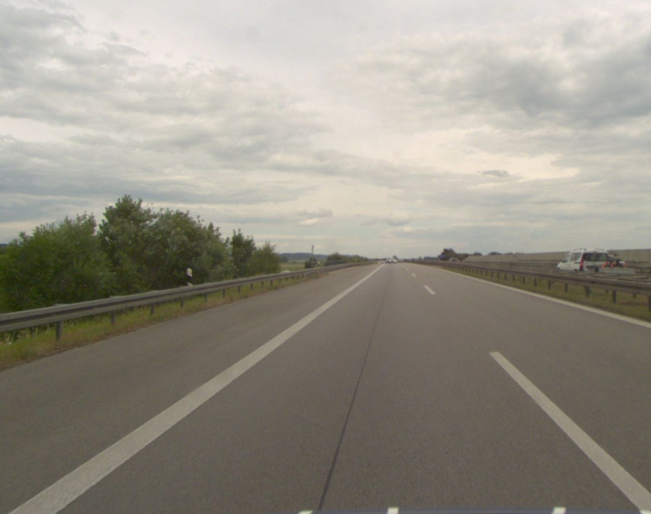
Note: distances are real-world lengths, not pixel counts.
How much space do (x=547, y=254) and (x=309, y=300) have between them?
198ft

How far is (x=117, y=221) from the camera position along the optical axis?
26072 mm

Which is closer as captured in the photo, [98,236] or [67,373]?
[67,373]

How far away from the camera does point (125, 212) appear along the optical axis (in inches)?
1081

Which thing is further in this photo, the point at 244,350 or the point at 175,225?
the point at 175,225

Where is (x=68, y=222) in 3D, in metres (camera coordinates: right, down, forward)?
(-12.65, -1.77, 27.15)

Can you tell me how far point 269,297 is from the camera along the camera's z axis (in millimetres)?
21467

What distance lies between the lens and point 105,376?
786cm

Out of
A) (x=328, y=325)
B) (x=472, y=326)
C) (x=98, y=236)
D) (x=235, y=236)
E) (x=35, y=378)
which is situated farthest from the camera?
(x=235, y=236)

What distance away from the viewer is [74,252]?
72.5ft

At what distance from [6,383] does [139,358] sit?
192 centimetres

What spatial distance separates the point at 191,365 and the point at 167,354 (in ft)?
3.96

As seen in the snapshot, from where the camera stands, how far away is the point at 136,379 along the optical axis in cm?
758

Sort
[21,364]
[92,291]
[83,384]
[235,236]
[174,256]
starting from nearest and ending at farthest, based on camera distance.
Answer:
1. [83,384]
2. [21,364]
3. [92,291]
4. [174,256]
5. [235,236]

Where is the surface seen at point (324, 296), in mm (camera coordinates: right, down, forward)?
(130, 1664, 20964)

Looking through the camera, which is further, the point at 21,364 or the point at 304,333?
the point at 304,333

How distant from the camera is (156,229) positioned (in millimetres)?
25578

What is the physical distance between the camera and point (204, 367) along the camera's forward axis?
802cm

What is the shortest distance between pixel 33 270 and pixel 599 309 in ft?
64.1

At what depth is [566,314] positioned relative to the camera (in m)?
11.9

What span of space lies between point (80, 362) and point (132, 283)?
16.3m

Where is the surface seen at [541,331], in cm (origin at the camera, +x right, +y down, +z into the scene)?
(452, 153, 966)

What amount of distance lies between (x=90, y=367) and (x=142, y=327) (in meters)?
4.05
